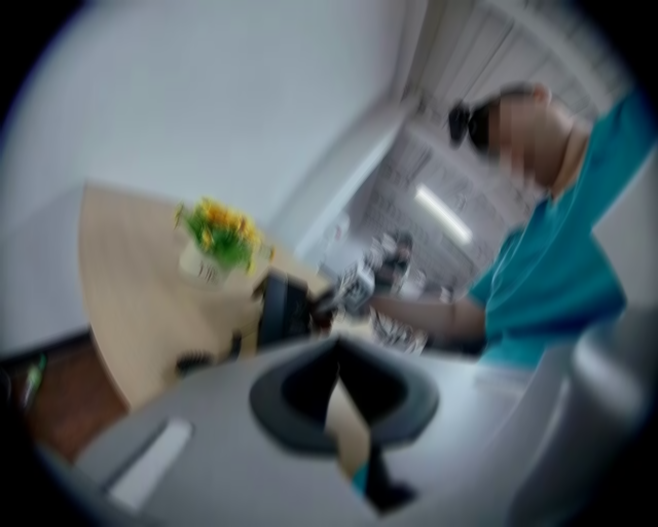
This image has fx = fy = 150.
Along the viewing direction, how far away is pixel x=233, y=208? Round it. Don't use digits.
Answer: seventy-seven centimetres
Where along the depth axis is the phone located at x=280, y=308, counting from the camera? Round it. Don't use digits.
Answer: thirty-one centimetres
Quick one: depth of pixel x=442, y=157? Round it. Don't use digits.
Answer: one hundred forty centimetres
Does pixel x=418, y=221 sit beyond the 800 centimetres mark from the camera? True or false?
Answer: false
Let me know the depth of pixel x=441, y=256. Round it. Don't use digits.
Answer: four hundred six centimetres
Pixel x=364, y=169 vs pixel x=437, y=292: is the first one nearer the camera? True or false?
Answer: true
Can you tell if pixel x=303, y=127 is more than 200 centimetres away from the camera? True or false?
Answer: false
